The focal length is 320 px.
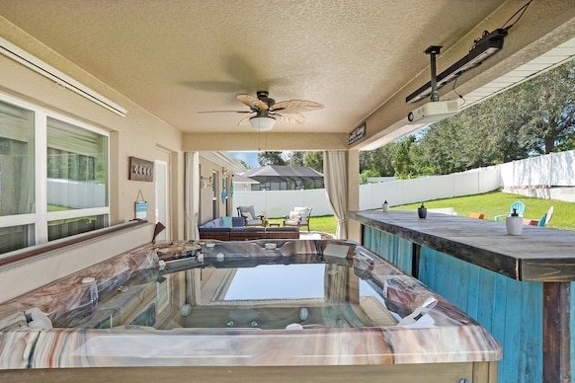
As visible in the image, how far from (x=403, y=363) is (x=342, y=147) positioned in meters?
5.55

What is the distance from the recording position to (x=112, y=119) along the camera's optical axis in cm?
356

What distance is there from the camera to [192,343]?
1239 mm

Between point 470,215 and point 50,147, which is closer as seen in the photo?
point 50,147

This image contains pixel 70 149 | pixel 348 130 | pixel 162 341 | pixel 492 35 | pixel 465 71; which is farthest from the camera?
pixel 348 130

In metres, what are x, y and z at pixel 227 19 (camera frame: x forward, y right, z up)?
(2.15, -0.40, 1.16)

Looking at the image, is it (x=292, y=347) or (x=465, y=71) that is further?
(x=465, y=71)

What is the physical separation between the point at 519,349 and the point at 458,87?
6.60 feet

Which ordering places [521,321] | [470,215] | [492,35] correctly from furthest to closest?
[470,215]
[492,35]
[521,321]

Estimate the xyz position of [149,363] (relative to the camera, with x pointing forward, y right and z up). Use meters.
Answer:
(1.21, -0.53, -0.66)

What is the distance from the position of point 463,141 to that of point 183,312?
17.5 metres

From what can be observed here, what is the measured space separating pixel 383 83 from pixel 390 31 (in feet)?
4.06

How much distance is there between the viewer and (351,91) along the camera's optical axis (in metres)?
3.83

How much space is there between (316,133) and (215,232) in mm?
2827

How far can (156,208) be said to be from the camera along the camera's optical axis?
531 centimetres

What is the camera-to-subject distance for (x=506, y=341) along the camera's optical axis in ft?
5.52

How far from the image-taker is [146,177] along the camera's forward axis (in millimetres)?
4444

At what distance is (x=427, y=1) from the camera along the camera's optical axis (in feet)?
6.51

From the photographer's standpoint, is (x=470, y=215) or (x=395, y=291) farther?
(x=470, y=215)

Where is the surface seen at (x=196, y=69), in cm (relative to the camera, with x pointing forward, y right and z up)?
(307, -88, 118)

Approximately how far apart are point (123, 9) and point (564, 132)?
16.5 m

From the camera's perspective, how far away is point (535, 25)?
1.84m

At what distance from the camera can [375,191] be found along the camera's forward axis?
1479 cm
